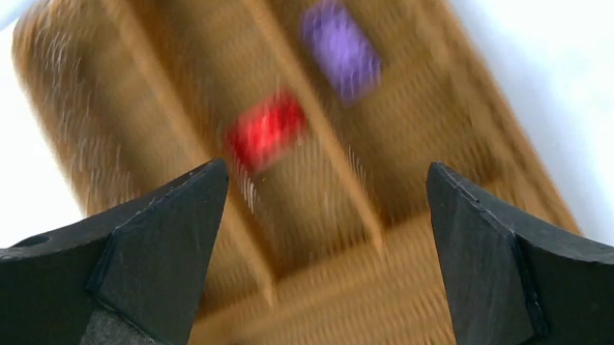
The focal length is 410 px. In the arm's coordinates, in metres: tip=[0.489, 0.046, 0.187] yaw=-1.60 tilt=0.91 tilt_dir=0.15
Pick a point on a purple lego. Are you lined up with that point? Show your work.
Purple lego: at (342, 50)
Where the gripper would land if lowered straight down: (383, 148)
Offset right in the picture ≈ -0.026 m
Offset up in the picture ≈ 0.071 m
Picture right, in the arm's axes = (cos(yaw), sin(yaw)) = (cos(-1.60), sin(-1.60)) = (-0.029, -1.000)
Picture up, in the arm's axes = (-sin(yaw), cos(yaw)) = (1.000, -0.029)
Move = offset right * picture right + offset up * picture up = -0.026 * (-0.029, -1.000) + 0.071 * (1.000, -0.029) = (0.072, 0.024) m
New position = tip + move = (0.489, 0.046) + (0.072, 0.024) = (0.561, 0.070) m
Length of the move = sqrt(0.072^2 + 0.024^2) = 0.076 m
Lined up (within 0.02 m)? 0.076 >= 0.02, so no
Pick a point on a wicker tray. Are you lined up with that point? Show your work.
Wicker tray: at (171, 32)
Where the gripper would land if lowered straight down: (383, 148)
Offset right in the picture ≈ -0.168 m
Offset up in the picture ≈ 0.093 m
Picture right, in the arm's axes = (cos(yaw), sin(yaw)) = (cos(-1.60), sin(-1.60)) = (-0.029, -1.000)
Picture up, in the arm's axes = (-sin(yaw), cos(yaw)) = (1.000, -0.029)
Move = offset right * picture right + offset up * picture up = -0.168 * (-0.029, -1.000) + 0.093 * (1.000, -0.029) = (0.098, 0.165) m
New position = tip + move = (0.489, 0.046) + (0.098, 0.165) = (0.587, 0.211) m
Length of the move = sqrt(0.098^2 + 0.165^2) = 0.192 m
Lined up (within 0.02 m)? 0.192 >= 0.02, so no
